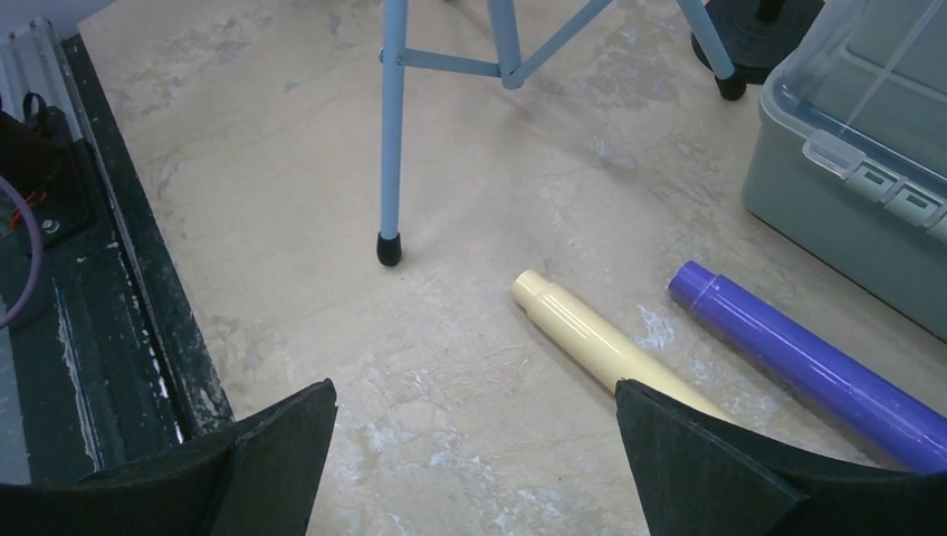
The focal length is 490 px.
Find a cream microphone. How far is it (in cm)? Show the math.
Position in the image: (586, 335)
Edge pixels: (601, 382), (632, 342)
Size in the image = √((632 - 601)² + (382 - 342)²) = 51 px
Physical size ≈ 3.2 cm
Depth = focal length · physical size / size in the image = 490 · 3.2 / 51 = 30.7 cm
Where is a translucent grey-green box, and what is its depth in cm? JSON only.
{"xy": [860, 168], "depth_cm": 23.2}
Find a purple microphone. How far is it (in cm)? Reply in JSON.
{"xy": [804, 363], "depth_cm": 27.7}
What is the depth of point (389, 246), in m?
0.369
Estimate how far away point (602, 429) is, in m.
0.310
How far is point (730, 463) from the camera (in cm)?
8.0
